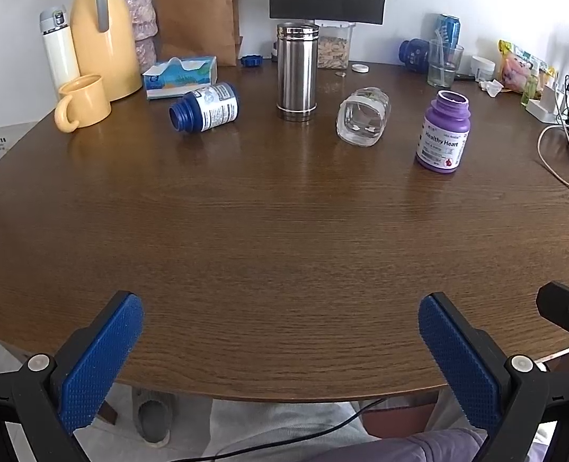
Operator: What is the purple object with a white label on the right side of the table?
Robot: A purple bottle labelled Healthy Heart
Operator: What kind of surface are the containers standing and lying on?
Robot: They are on a dark brown table with a wood-grain top.
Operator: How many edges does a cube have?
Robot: Twelve edges
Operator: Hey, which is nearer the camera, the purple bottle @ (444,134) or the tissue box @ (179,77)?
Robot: The purple bottle
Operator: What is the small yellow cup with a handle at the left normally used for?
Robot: It is normally used for drinking beverages such as coffee or tea.
